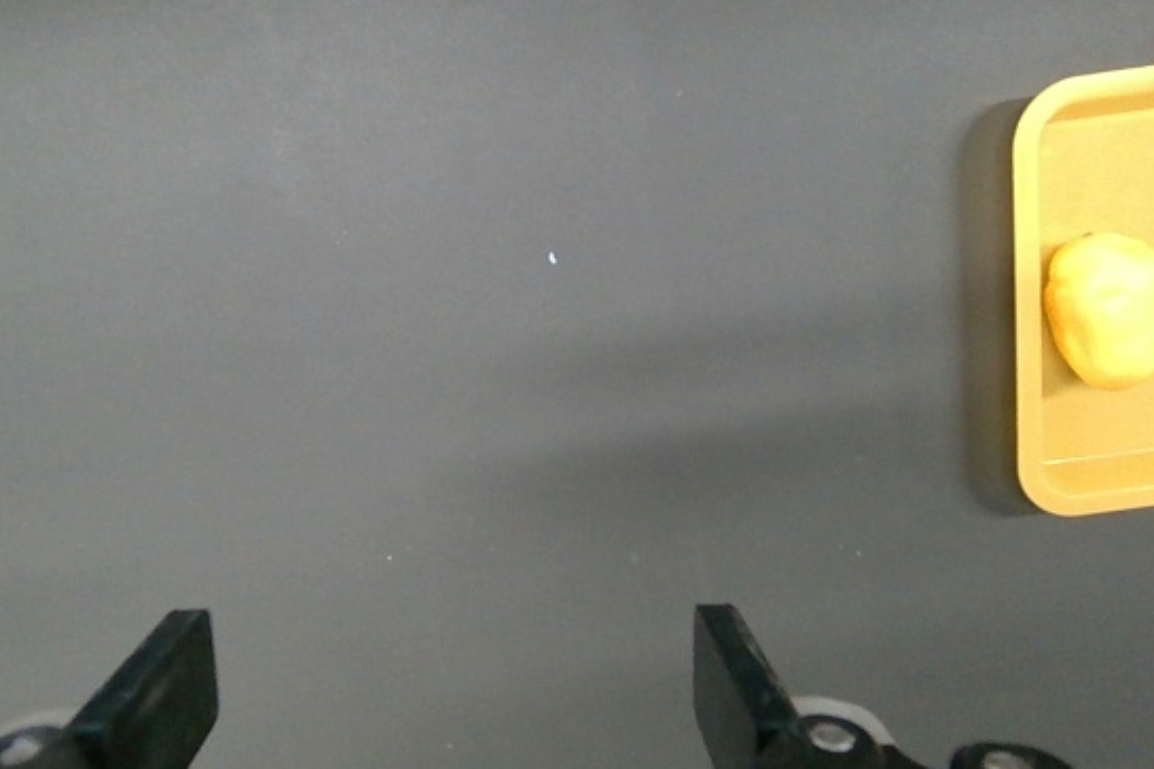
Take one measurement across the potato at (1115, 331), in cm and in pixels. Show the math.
Physical size ~ 9.1 cm
Endpoints: (1093, 233), (1128, 385)
Apparent size = sqrt((1128 - 1093)**2 + (385 - 233)**2) = 156 px
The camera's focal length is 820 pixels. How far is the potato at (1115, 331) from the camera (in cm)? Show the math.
Distance = focal length * physical size / apparent size = 820 * 9.1 / 156 = 47.8 cm
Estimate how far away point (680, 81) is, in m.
0.48
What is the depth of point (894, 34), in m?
0.47
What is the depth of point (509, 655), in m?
0.55
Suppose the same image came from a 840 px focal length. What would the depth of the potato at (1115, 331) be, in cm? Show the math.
Distance = focal length * physical size / apparent size = 840 * 9.1 / 156 = 49.0 cm
